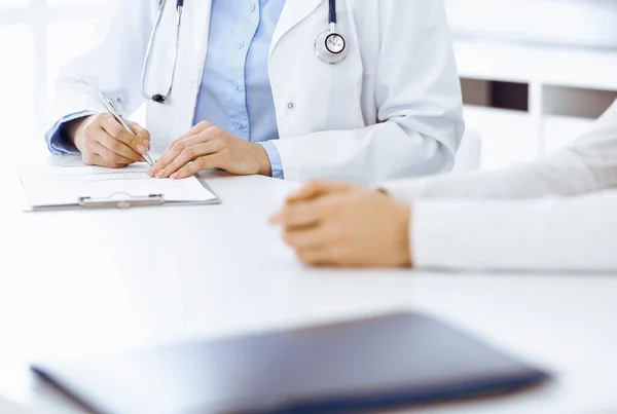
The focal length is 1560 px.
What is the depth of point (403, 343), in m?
1.291
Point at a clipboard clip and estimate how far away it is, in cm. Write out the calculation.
Location: (120, 201)
Edges: (78, 202), (164, 199)
Span in the image = √((164 - 78)² + (202 - 199)²) = 86 px
Actual span ≈ 9.9 cm
Distance from the camera = focal length × actual span / span in the image = 1560 × 9.9 / 86 = 179.6 cm
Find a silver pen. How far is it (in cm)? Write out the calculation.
Location: (120, 120)
Edges: (99, 90), (153, 164)
Span in the image = √((153 - 99)² + (164 - 90)²) = 92 px
Actual span ≈ 12.7 cm
Distance from the camera = focal length × actual span / span in the image = 1560 × 12.7 / 92 = 215.3 cm
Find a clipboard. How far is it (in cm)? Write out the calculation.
Location: (108, 189)
Edges: (22, 185), (219, 199)
Span in the image = √((219 - 22)² + (199 - 185)²) = 197 px
Actual span ≈ 24.1 cm
Distance from the camera = focal length × actual span / span in the image = 1560 × 24.1 / 197 = 190.8 cm
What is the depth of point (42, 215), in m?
1.776
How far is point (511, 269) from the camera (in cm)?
147.5
